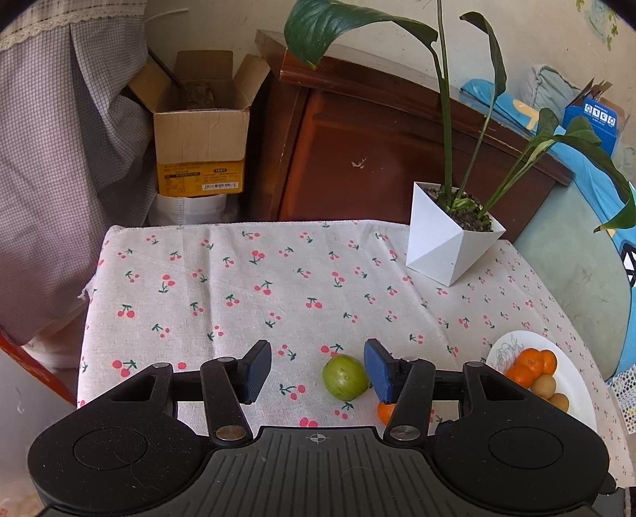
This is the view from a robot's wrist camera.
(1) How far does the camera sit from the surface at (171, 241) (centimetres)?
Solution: 24.8 cm
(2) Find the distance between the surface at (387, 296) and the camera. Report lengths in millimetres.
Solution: 281 mm
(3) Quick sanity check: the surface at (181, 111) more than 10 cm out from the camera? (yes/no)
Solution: yes
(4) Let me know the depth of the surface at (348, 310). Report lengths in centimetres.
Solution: 25.5 cm
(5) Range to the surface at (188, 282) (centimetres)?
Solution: 22.4 cm
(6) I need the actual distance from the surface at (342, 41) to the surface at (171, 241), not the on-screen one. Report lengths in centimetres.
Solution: 55.1 cm
